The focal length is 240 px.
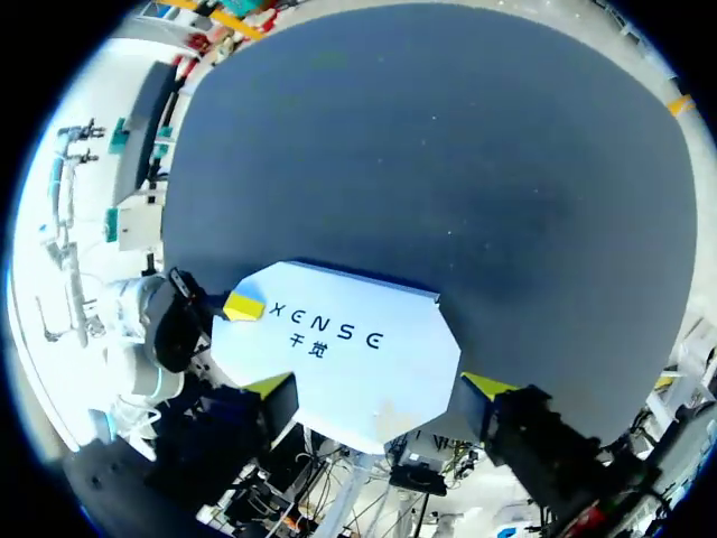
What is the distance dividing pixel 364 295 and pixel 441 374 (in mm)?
114

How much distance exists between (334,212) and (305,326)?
145 millimetres

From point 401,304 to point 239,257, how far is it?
0.291 m

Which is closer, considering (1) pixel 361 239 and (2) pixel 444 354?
(2) pixel 444 354

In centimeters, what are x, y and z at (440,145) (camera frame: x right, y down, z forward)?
(7.4, -16.0, 22.1)

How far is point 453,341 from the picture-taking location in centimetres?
20.3

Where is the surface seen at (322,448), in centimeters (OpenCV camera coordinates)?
(-28.7, 87.4, 103.5)

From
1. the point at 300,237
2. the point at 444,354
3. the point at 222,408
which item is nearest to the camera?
the point at 222,408

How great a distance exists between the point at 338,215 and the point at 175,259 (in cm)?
50.2

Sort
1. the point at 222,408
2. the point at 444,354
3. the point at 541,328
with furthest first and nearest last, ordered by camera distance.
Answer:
the point at 541,328 > the point at 444,354 > the point at 222,408

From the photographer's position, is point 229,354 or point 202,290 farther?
point 202,290

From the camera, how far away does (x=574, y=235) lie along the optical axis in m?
0.191

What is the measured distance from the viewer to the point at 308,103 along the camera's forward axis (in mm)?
254

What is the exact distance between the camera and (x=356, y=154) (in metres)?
0.253

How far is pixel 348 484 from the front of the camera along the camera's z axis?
78.3 cm

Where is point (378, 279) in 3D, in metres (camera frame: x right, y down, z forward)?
(0.004, -0.010, 0.280)

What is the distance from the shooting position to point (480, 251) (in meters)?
0.234

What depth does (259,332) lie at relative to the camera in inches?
8.52

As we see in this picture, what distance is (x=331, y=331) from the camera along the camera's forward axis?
0.216 metres

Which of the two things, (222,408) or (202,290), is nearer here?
(222,408)

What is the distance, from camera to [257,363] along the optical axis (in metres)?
0.193

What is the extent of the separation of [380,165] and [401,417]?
10.14 inches

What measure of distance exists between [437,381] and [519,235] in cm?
17.4
